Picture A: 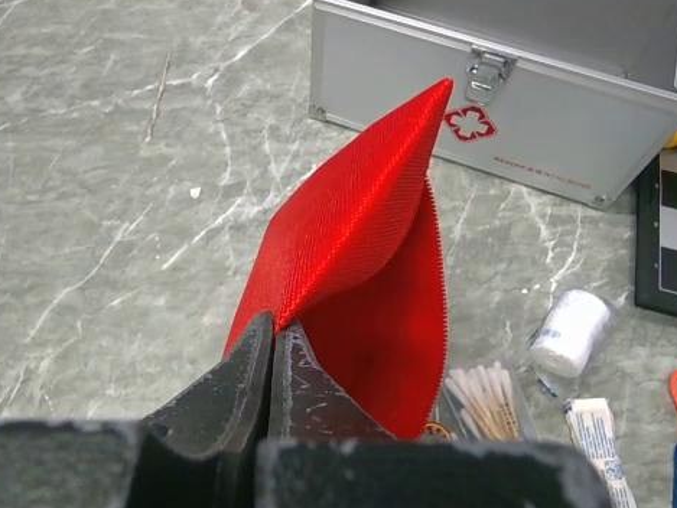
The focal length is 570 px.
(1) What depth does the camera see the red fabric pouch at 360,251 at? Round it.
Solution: 0.16 m
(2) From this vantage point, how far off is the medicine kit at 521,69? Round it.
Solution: 0.37 m
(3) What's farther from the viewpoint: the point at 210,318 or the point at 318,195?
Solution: the point at 210,318
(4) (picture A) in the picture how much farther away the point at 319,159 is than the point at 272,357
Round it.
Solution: 0.34 m
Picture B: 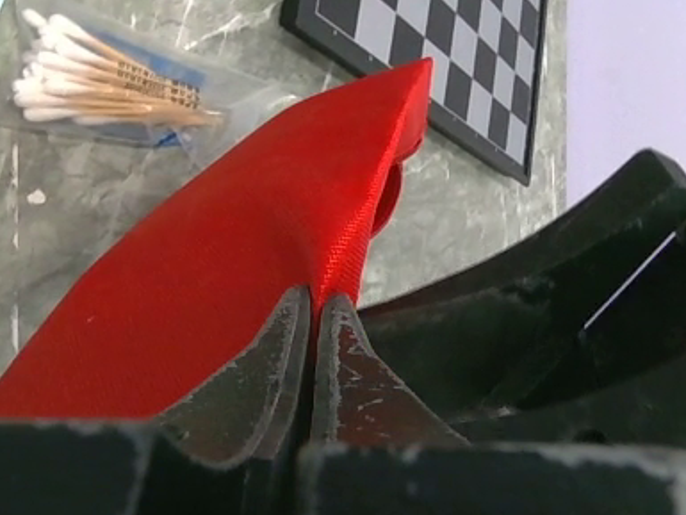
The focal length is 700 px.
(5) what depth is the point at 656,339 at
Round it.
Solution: 0.16 m
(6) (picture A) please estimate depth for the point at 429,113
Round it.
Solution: 0.17 m
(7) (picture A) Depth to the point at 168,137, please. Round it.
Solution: 0.46 m
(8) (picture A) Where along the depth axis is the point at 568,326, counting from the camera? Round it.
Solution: 0.37 m
